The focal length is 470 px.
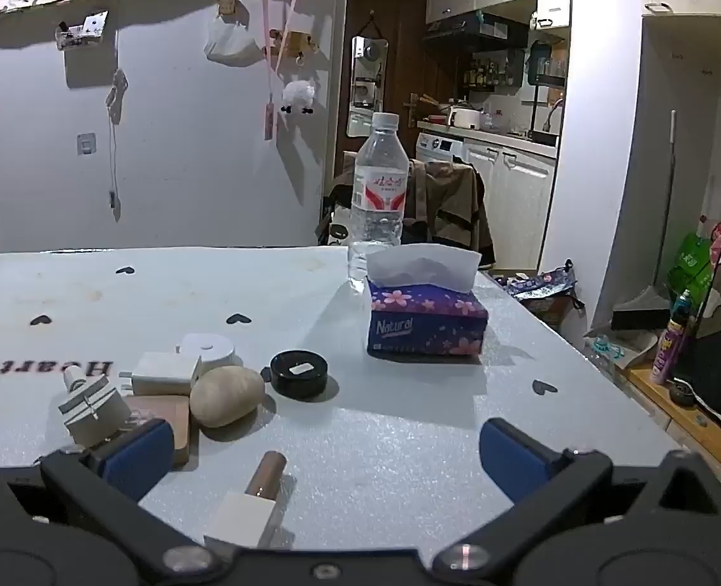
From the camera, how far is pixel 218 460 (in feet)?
0.994

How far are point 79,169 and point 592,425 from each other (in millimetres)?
1293

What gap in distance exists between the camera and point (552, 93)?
2.325 m

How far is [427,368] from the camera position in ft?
1.463

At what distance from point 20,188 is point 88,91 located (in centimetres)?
33.9

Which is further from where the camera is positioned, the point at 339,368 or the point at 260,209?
the point at 260,209

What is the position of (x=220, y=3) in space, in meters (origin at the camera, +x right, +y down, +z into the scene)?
(-0.350, -0.757, 1.027)

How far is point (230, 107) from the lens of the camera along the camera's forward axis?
1151mm

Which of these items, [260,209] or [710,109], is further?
[710,109]

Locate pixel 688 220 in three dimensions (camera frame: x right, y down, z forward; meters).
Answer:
(1.340, -0.299, 1.578)

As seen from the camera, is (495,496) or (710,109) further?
(710,109)

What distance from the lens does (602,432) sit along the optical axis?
36.3cm

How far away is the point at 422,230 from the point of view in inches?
51.33

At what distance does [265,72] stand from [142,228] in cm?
54.1

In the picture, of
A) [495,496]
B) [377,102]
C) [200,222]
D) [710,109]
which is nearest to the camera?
[495,496]

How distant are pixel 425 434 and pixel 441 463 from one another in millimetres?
35

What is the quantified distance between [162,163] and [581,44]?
1.660m

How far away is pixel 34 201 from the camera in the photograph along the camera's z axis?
1.084m

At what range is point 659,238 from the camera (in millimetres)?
1578

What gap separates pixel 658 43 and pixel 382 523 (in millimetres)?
1825

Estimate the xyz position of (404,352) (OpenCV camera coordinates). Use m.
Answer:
(0.044, 0.059, 0.470)

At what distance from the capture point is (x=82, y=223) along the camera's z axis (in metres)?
1.151

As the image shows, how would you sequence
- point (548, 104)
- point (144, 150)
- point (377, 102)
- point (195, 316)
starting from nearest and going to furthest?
point (195, 316), point (144, 150), point (548, 104), point (377, 102)
